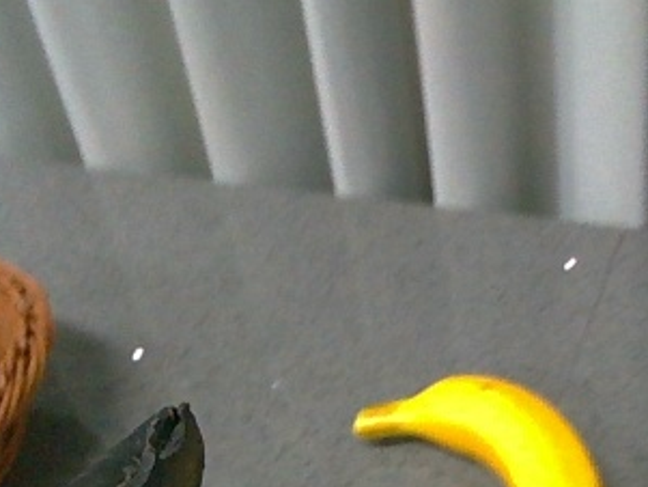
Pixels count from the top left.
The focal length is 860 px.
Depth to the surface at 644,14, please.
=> 18.7 inches
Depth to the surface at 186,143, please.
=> 29.5 inches
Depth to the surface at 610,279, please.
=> 20.5 inches
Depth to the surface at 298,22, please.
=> 24.9 inches
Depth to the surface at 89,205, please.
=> 29.5 inches
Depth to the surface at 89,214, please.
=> 29.1 inches
